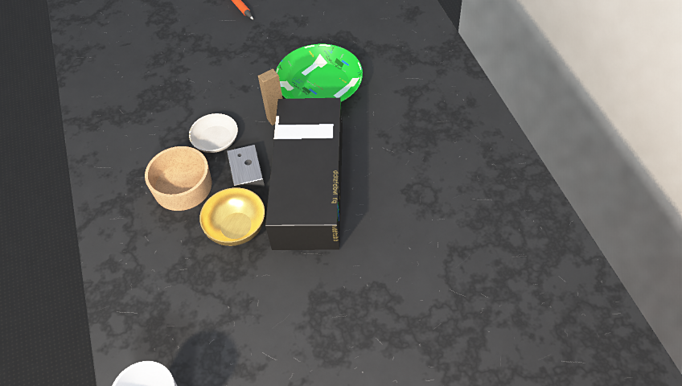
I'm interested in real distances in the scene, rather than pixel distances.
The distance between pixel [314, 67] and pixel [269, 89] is 13.8 cm.
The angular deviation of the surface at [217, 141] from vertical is 90°.
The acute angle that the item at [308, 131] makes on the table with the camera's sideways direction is 89°.
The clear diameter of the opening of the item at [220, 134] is 6.5 cm.
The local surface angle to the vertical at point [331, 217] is 90°.
